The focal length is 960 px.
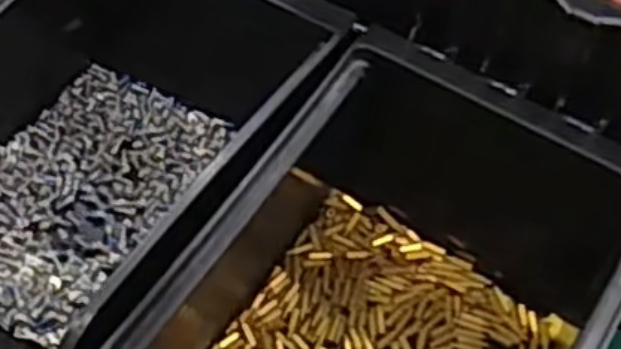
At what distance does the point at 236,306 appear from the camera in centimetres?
31.7

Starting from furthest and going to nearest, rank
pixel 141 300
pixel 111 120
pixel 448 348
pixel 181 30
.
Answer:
pixel 181 30, pixel 111 120, pixel 448 348, pixel 141 300

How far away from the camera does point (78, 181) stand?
339 mm

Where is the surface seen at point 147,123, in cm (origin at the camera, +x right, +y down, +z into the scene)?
(-6.2, -2.0, 35.9)

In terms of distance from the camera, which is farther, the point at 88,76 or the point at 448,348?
the point at 88,76

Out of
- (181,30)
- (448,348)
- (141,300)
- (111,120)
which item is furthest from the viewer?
(181,30)

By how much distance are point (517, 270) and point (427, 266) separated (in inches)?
1.28

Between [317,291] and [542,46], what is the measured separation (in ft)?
0.352

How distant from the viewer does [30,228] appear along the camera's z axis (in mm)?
321

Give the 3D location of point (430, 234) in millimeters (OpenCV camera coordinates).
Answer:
(42, 22, 350)

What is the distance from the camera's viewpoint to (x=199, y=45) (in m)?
0.419

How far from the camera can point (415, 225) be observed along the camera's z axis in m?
0.350

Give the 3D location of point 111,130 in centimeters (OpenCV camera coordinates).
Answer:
(-7.5, -1.7, 35.5)

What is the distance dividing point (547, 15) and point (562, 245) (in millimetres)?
94

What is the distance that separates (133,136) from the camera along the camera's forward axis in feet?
1.165

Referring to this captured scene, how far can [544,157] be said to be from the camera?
0.344 meters

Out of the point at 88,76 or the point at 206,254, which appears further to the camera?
the point at 88,76

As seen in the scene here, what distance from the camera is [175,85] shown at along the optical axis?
0.421 meters

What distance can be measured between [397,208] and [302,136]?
7.8 cm

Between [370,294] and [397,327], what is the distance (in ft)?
0.047

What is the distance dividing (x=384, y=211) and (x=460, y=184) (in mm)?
29

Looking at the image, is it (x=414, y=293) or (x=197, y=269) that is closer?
(x=197, y=269)

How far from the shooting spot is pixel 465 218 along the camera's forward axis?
35.1 centimetres
